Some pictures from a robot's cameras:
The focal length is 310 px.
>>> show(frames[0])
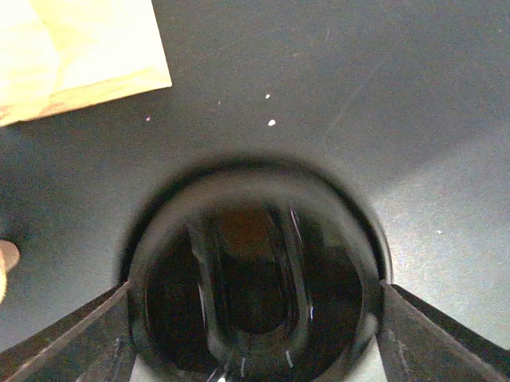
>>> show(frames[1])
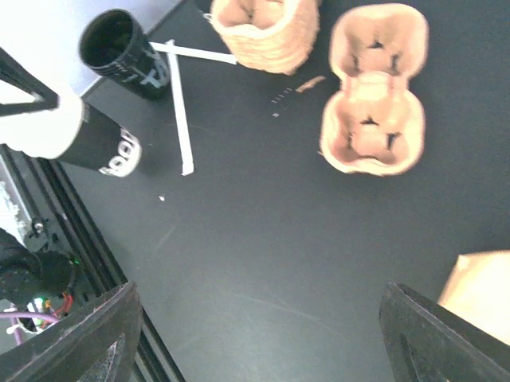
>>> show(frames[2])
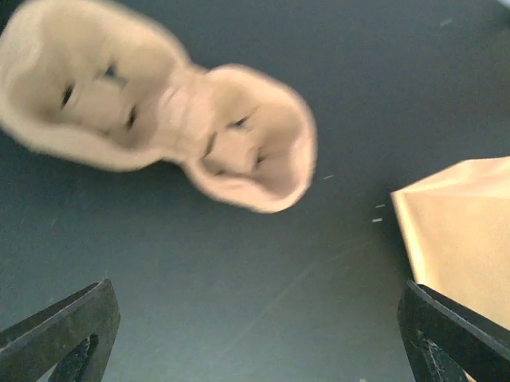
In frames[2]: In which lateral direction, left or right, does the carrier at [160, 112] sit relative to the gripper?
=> I'd say left.
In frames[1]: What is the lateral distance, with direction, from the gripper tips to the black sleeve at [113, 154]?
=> About 18.3 cm left, I think.
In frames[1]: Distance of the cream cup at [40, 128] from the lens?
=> Approximately 30.9 cm.
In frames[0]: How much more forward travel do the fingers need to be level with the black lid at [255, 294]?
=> About 7.6 cm.
